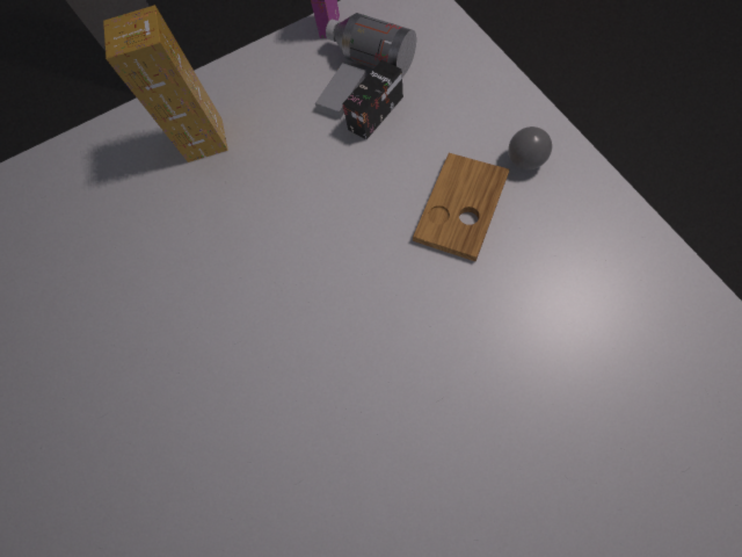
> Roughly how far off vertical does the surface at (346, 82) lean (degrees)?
90 degrees
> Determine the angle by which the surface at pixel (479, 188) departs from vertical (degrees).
90 degrees
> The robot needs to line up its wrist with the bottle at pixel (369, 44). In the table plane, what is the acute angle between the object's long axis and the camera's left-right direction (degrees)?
29 degrees
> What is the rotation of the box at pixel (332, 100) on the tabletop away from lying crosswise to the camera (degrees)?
62 degrees
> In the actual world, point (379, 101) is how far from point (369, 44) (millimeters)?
101 mm
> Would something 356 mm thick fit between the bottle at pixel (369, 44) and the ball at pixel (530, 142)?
no
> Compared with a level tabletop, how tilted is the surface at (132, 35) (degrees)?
0 degrees
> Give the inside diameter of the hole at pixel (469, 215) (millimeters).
27 mm
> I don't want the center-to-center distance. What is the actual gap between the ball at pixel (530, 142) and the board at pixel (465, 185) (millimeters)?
9 mm
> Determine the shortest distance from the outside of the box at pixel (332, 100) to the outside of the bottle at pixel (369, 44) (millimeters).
8 mm
